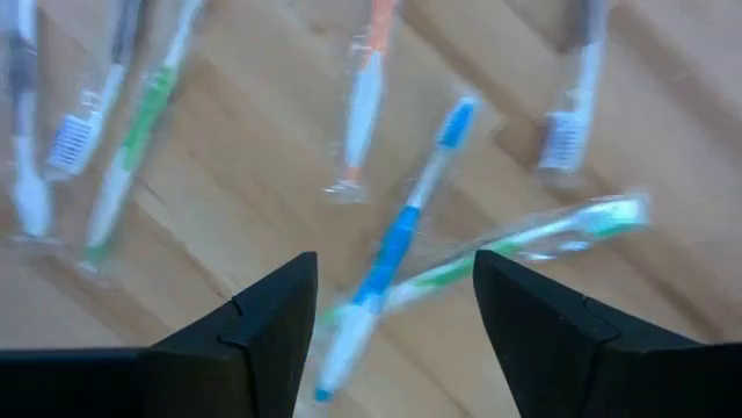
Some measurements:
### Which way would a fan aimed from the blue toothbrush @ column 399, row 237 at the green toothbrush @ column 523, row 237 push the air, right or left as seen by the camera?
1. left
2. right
2

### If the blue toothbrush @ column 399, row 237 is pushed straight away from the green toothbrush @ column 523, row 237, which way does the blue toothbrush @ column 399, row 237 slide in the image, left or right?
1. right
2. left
2

